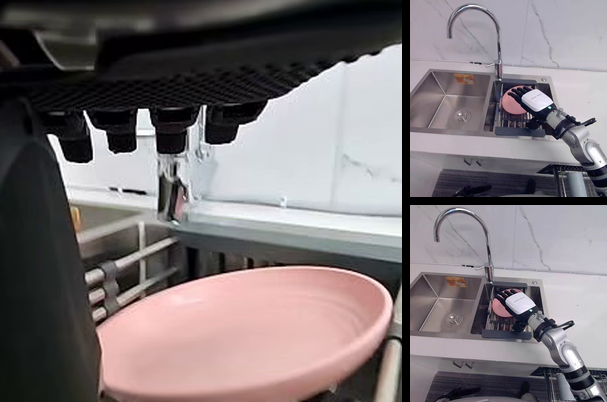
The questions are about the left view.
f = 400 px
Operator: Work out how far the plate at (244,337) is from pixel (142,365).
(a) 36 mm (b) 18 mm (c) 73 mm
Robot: c
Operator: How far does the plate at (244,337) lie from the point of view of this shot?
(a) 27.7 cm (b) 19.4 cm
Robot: a
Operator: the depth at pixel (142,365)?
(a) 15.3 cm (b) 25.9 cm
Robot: b
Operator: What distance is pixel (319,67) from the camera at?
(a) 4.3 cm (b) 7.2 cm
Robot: b
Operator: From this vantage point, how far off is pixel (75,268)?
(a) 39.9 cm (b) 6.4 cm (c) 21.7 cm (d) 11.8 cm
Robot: b
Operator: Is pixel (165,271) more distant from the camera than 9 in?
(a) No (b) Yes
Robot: b
